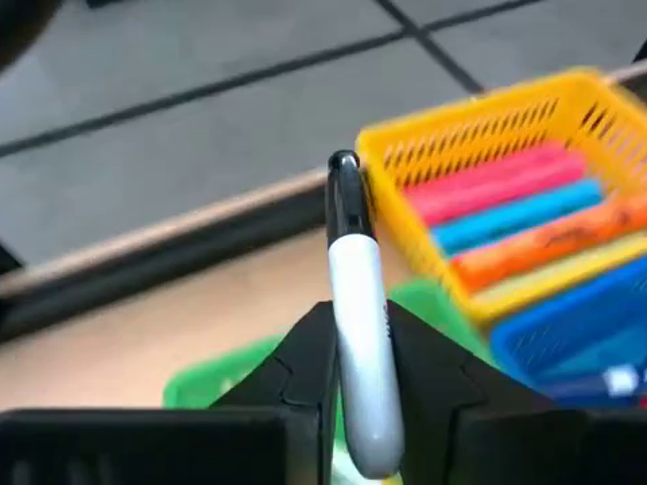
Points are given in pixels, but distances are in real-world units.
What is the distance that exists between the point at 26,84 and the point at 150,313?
206.6cm

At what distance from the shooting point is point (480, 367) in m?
0.071

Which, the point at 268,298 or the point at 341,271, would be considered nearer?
the point at 341,271

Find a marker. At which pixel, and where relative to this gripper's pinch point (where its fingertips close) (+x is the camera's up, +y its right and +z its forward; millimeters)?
(356, 310), offset (6, -2, -20)

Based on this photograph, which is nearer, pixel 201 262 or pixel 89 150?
pixel 201 262

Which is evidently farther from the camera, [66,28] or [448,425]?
[66,28]

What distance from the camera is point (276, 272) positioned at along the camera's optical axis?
0.804ft

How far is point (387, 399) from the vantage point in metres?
0.080

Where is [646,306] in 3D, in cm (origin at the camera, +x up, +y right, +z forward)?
(-3.2, 16.1, 21.7)

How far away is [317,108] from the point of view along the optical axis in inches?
64.36

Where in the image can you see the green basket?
[216,384]

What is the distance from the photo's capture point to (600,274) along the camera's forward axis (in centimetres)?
17.8

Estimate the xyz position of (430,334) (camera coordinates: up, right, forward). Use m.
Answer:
(-0.018, 0.021, 0.084)

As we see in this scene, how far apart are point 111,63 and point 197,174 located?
2.729 ft

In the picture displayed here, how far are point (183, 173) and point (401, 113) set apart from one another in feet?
2.623

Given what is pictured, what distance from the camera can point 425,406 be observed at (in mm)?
71

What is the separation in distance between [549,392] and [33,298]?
0.833ft

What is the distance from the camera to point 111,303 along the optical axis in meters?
0.234

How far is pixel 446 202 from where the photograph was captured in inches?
9.48
